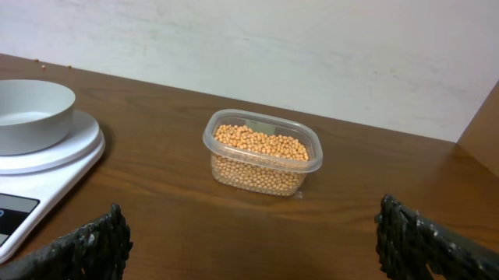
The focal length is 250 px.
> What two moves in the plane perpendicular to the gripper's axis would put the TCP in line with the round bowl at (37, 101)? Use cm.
In the gripper's own frame, pointing the fingers straight at the round bowl at (37, 101) calls for a shift of 28.3 centimetres to the left and 2.2 centimetres down.
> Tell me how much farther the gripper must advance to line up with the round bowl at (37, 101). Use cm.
25.1 centimetres.
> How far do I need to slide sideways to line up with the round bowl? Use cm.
Approximately 28.3 centimetres to the left.
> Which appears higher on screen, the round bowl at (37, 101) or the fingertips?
The round bowl at (37, 101) is higher in the image.
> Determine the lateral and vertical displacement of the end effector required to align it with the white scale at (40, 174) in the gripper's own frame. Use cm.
Go 23.0 centimetres to the left and 8.1 centimetres down.
